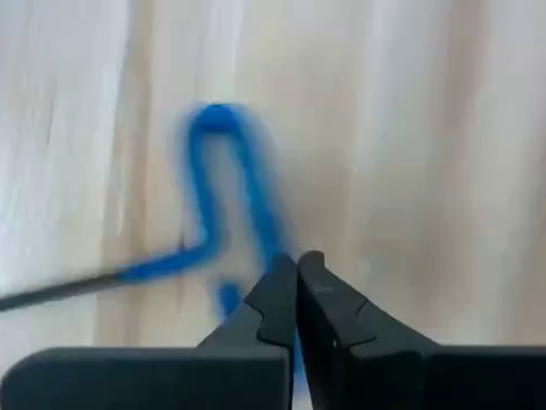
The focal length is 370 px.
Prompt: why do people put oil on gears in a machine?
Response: oil cuts down friction and wear so the gears turn smoothly.

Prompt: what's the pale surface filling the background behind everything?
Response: a light wooden surface

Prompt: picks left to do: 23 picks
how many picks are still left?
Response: 23 picks

Prompt: Estimate the distance between the camera and the surface at <403, 66>. Use a full sentence.
Response: The range from the camera to the surface at <403, 66> is 5.2 in.

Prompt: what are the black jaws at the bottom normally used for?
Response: they're used for gripping and picking things up.

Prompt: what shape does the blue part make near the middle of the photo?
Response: it bends into a narrow loop, like an upside-down u.

